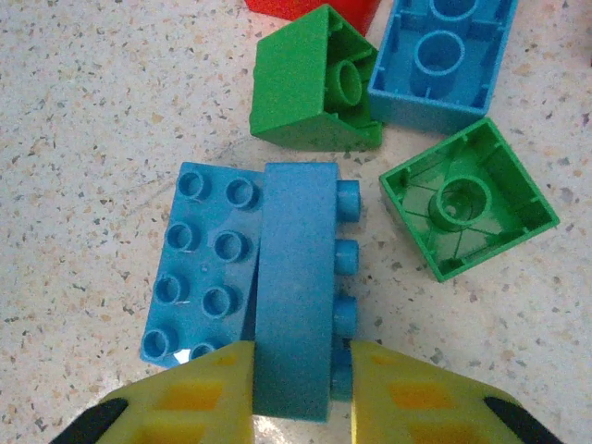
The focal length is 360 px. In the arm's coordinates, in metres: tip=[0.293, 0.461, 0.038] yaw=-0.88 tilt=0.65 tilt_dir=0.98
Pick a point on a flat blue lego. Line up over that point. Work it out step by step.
Flat blue lego: at (203, 268)
Spot straight below the gripper: (302, 360)
Offset right in the picture ≈ -0.032 m
Offset up in the picture ≈ 0.024 m
Picture right, in the arm's axes = (cos(yaw), sin(yaw)) = (cos(-0.88), sin(-0.88)) = (0.637, -0.771)
Picture up, in the arm's axes = (-sin(yaw), cos(yaw)) = (0.771, 0.637)
Move = offset right × picture right + offset up × picture up = -0.032 × (0.637, -0.771) + 0.024 × (0.771, 0.637) = (-0.002, 0.040) m
Target = tip + move = (0.293, 0.461) + (-0.002, 0.040) = (0.291, 0.501) m
Length of the move = √((-0.002)² + 0.040²) = 0.040 m
Lined up before moving (within 0.02 m)? 0.040 ≥ 0.02, so no
